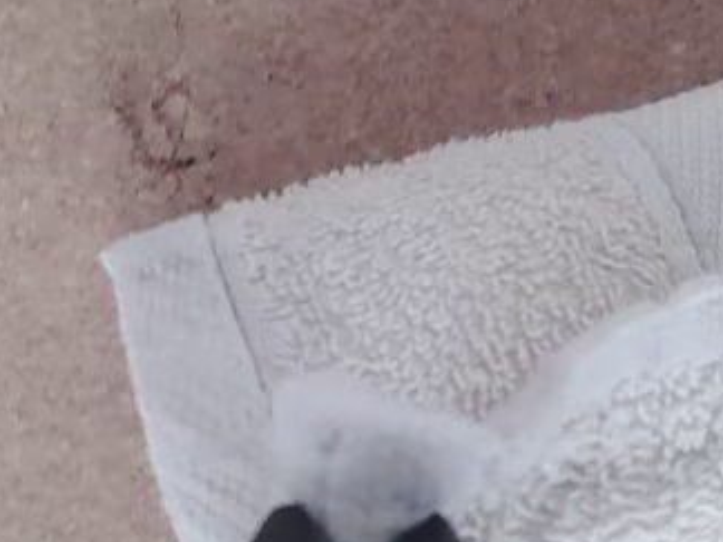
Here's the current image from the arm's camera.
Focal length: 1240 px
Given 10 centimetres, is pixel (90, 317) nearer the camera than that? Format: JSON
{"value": false}
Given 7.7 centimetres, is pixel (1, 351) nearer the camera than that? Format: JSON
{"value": false}
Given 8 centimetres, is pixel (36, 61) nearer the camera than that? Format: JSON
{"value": false}
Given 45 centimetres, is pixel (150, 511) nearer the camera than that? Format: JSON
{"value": true}
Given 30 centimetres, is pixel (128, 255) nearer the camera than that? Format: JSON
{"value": true}
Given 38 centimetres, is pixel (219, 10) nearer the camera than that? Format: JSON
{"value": true}
